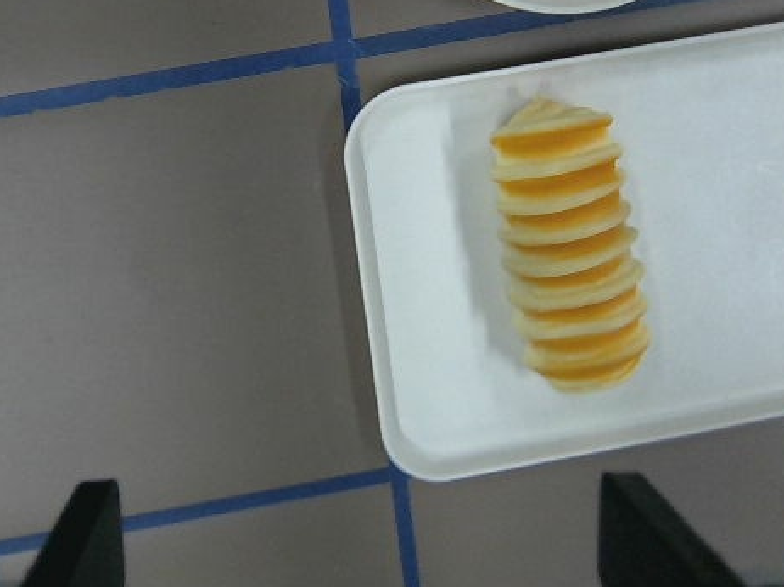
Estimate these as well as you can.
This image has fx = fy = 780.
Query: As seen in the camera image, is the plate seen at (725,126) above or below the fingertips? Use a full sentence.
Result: The plate seen at (725,126) appears above the fingertips in the camera image.
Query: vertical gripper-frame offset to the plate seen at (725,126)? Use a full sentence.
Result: The gripper's vertical error to the plate seen at (725,126), expressed in its own frame, is 7.9 cm up.
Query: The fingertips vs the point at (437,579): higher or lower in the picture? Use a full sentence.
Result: The fingertips are higher in the picture.
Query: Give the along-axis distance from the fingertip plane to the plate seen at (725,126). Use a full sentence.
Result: In the gripper's forward direction, the gap from the tips to the plate seen at (725,126) measures 26.2 cm.
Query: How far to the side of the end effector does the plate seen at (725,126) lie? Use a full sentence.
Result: Measured sideways from the fingers, the position of the plate seen at (725,126) is 21.4 cm to the right.
